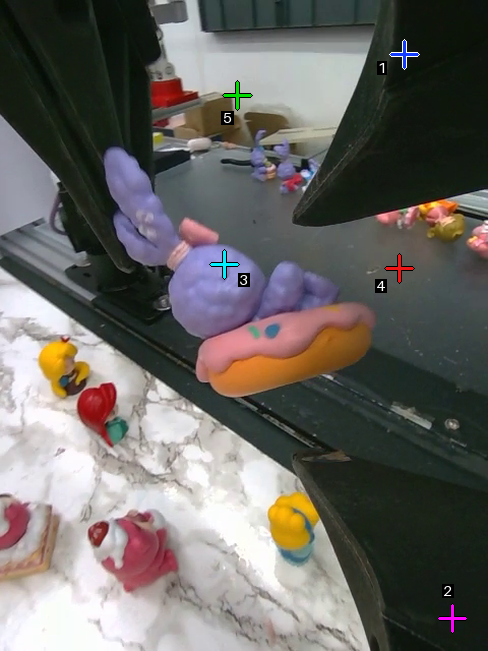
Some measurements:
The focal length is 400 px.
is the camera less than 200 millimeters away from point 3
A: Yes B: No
A
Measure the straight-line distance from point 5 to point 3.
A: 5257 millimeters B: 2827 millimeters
B
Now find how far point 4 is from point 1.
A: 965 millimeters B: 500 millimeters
B
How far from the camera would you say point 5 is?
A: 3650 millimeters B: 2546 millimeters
B
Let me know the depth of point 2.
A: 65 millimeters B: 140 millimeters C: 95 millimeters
A
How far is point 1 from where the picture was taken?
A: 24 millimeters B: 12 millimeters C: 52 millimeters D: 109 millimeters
C
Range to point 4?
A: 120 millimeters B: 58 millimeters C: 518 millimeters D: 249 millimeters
C
